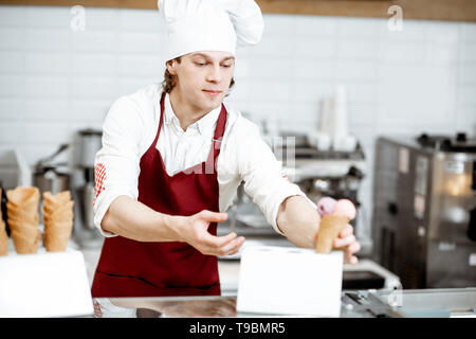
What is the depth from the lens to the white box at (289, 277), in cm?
275.4
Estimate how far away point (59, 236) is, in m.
3.066
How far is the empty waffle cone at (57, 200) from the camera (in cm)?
307.0
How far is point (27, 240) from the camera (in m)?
2.919
